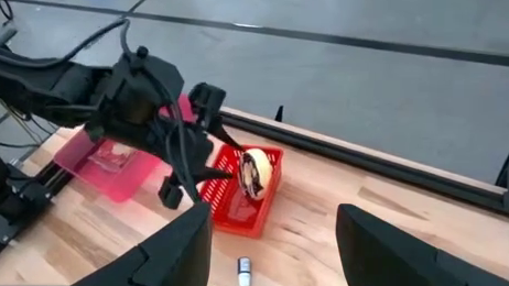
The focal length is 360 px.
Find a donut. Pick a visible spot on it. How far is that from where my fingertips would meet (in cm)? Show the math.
Where the fingertips would meet: at (276, 218), depth ≈ 10.9 cm
Donut: at (258, 172), depth ≈ 55.5 cm
Forward = object depth − fingertip depth = 55.5 − 10.9 = 44.6 cm
Right of the fingertips ≈ 1.5 cm
Down from the fingertips ≈ 0.4 cm
Distance = √(forward² + right² + down²) = √(44.6² + 1.5² + 0.4²) = 44.6 cm
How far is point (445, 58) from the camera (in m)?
1.861
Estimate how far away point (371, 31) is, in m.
2.192
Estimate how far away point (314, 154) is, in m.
0.633
